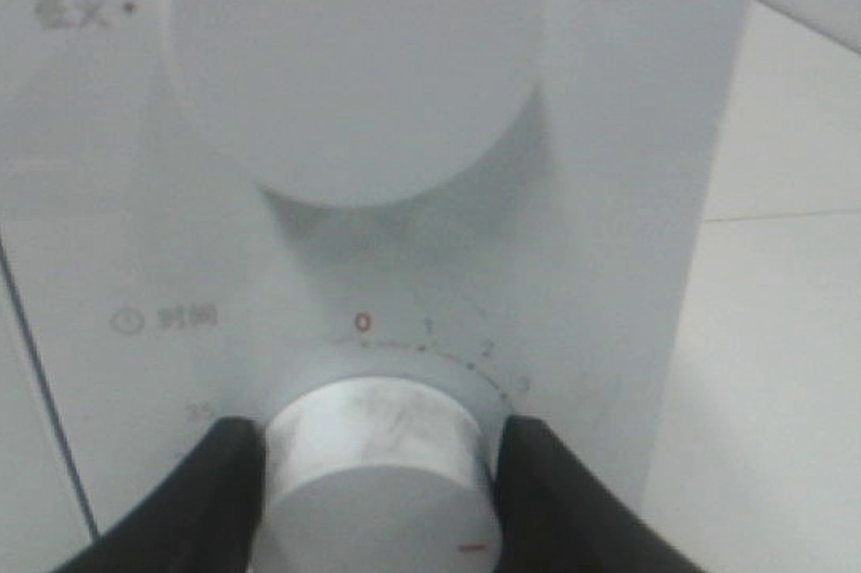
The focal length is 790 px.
Determine how far the end effector tips are from the timer knob. I need it in millimeters. A rough figure will do.
Answer: about 14 millimeters
